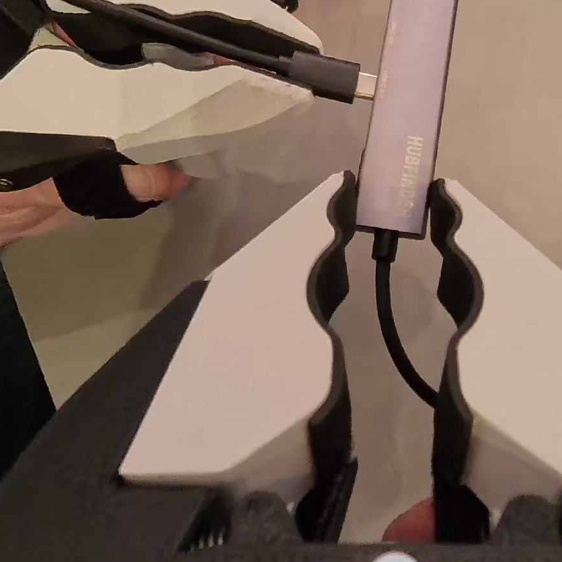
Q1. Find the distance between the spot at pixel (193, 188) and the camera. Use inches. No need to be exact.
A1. 12 inches

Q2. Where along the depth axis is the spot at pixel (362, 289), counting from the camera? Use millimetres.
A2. 237 millimetres

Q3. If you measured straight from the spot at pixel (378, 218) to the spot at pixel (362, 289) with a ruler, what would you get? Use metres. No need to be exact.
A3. 0.10 metres

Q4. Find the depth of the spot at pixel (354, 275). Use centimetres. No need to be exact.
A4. 24 centimetres

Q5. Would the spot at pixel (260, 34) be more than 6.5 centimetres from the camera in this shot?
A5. yes

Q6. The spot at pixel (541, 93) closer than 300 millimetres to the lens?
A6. yes

